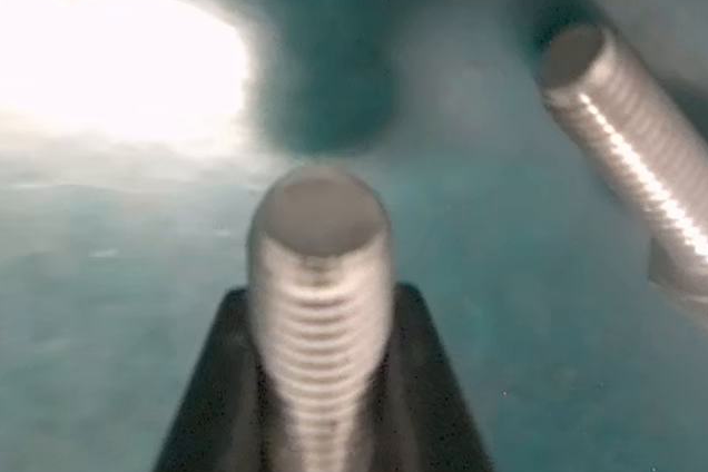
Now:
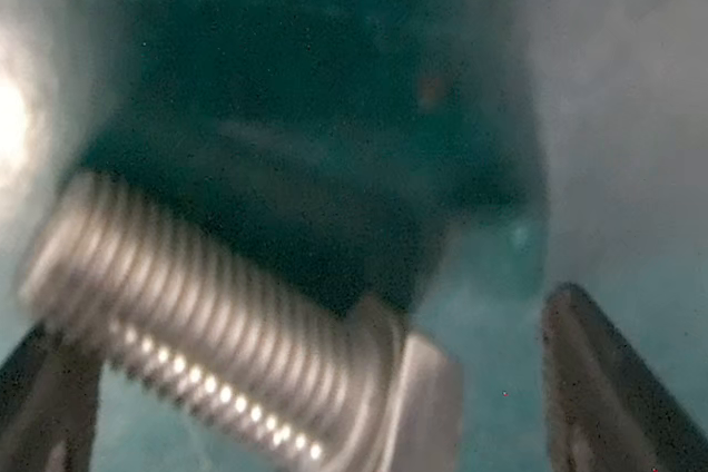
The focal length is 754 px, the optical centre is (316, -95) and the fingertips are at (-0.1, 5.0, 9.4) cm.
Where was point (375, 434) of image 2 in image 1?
out of view
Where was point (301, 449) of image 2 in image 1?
out of view
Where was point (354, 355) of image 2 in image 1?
out of view
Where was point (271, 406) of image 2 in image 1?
[697, 211]
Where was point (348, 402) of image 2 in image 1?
out of view
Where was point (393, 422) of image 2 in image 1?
out of view
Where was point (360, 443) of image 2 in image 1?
out of view
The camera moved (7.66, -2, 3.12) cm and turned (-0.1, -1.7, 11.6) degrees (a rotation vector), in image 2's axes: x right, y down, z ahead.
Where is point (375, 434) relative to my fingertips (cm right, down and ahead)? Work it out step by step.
Same point in image 1: out of view, so can't triangulate
Depth ≈ 8.2 cm
Right of the camera ≈ 0.6 cm
Down from the camera ≈ 5.4 cm
From the fingertips = (right, down, depth) - fingertips = (0.6, 5.4, 8.2) - (-0.1, 5.0, 9.4) = (0.7, 0.4, -1.2) cm
Is that point where the fingertips would close? yes
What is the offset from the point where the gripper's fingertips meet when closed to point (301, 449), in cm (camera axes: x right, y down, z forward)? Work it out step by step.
Same point in image 1: out of view, so can't triangulate
Depth ≈ 8.3 cm
Right of the camera ≈ -0.2 cm
Down from the camera ≈ 5.6 cm
From the fingertips = (right, down, depth) - fingertips = (-0.2, 5.6, 8.3) - (-0.1, 5.0, 9.4) = (-0.1, 0.6, -1.1) cm
Is that point where the fingertips would close? yes
